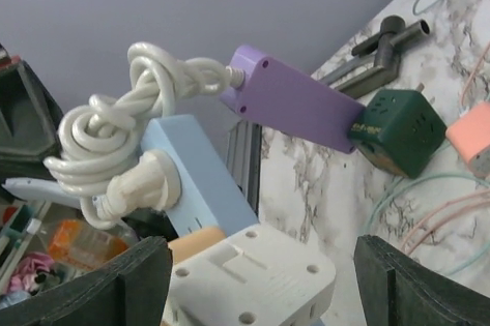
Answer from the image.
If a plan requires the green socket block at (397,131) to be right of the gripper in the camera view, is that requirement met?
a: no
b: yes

b

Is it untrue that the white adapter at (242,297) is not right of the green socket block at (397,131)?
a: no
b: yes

a

